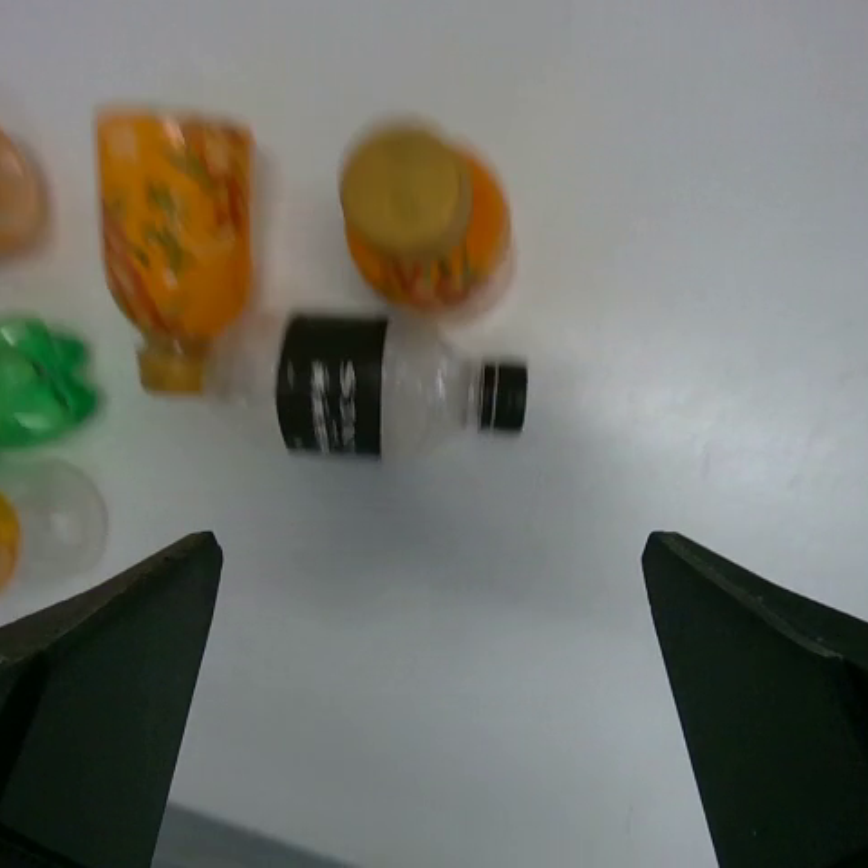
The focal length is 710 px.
Prompt: A caption banner slides in from one edge of the photo. From which edge, top or bottom, must it come to cover the tan cap located at (x=404, y=179) before the black cap located at (x=505, y=378)?
Response: top

Prompt: Counting pixel rows from the top of the image, which of the tan cap located at (x=404, y=179) or the black cap located at (x=505, y=378) has the higher row index?
Response: the black cap

Prompt: Horizontally speaking, is the green plastic bottle located at (x=9, y=387) between the tan cap located at (x=404, y=179) and the right edge of the image?
Response: no

Prompt: If the black cap located at (x=505, y=378) started tipping sideways toward the green plastic bottle located at (x=9, y=387), which side of the black cap located at (x=505, y=378), right or left as the camera sees it, would need a brace?
Response: left

